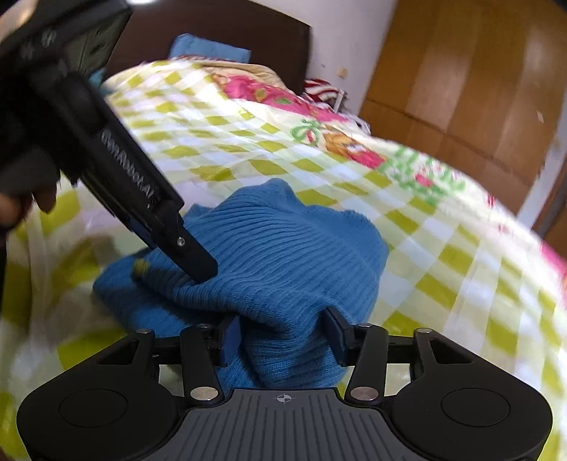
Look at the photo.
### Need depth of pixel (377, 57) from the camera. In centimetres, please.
roughly 207.1 centimetres

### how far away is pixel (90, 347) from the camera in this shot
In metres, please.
roughly 0.132 metres

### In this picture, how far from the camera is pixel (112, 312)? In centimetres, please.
roughly 15.8 centimetres

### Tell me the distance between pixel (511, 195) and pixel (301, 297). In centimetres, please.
roughly 229.5 centimetres

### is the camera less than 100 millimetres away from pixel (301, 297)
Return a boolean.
false

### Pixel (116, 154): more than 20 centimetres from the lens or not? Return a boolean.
false

